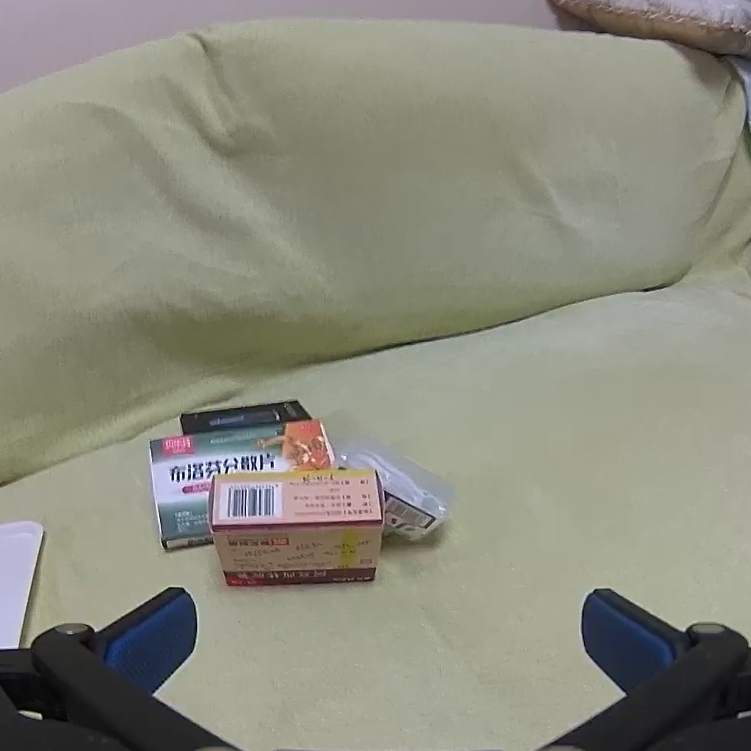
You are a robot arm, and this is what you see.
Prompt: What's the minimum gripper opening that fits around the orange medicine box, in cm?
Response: ~10.3 centimetres

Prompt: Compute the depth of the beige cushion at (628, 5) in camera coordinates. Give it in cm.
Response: ~78.1 centimetres

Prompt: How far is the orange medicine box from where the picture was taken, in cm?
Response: ~34.5 centimetres

